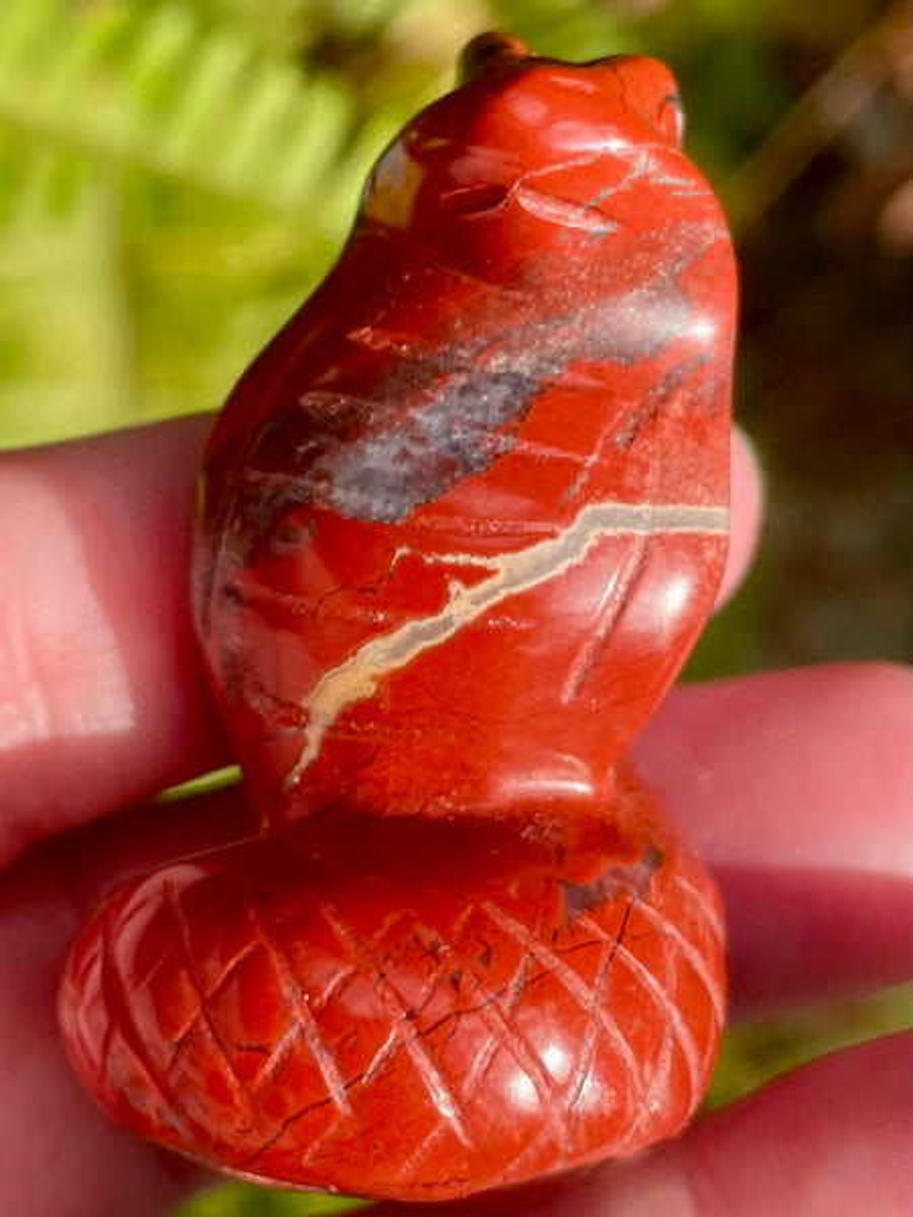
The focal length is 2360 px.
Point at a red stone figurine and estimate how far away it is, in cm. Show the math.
Location: (451, 676)
Endpoints: (354, 1187), (573, 67)
Size in the image = √((573 − 354)² + (1187 − 67)²) = 1141 px
Physical size ≈ 5.0 cm
Distance = focal length × physical size ÷ size in the image = 2360 × 5.0 ÷ 1141 = 10.3 cm
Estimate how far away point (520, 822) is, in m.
0.105
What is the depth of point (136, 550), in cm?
12.0
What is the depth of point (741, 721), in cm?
13.4
